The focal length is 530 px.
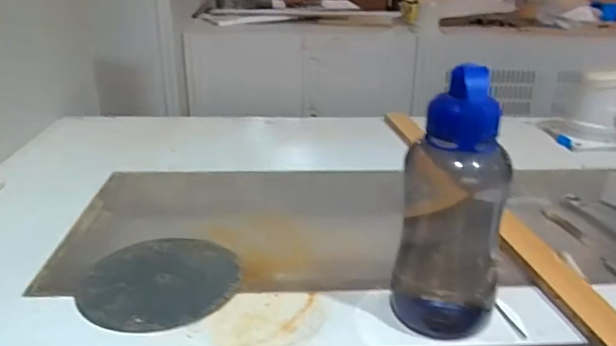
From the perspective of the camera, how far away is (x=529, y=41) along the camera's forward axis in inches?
92.38

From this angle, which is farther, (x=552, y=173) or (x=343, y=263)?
(x=552, y=173)

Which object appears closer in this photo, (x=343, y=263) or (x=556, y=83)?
(x=343, y=263)

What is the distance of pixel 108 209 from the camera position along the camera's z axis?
78.7 centimetres

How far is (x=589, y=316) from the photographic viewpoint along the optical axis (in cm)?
53.6

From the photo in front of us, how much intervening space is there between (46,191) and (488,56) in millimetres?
2012

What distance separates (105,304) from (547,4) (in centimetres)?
261.6

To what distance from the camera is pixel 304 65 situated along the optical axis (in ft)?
7.565

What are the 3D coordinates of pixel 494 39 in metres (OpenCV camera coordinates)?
(0.840, -0.600, 2.356)

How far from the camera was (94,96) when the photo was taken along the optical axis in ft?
4.352

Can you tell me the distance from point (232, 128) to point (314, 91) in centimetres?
124.6

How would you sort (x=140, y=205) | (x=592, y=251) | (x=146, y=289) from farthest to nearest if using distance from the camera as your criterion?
(x=140, y=205)
(x=592, y=251)
(x=146, y=289)

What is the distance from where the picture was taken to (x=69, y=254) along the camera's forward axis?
0.680m

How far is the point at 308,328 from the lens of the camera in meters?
0.549

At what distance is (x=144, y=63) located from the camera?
2.021 metres

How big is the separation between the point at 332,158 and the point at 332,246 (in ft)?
1.061

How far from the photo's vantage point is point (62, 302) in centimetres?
59.2

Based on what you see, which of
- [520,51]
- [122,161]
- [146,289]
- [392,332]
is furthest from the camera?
[520,51]

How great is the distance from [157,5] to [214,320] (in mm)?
1695

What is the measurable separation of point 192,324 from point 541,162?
748mm

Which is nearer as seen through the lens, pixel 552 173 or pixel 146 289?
pixel 146 289

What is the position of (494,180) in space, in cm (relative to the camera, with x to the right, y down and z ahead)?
(17.5, 0.7, 49.3)

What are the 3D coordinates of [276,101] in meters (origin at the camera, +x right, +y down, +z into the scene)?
(-0.135, -0.311, 2.305)
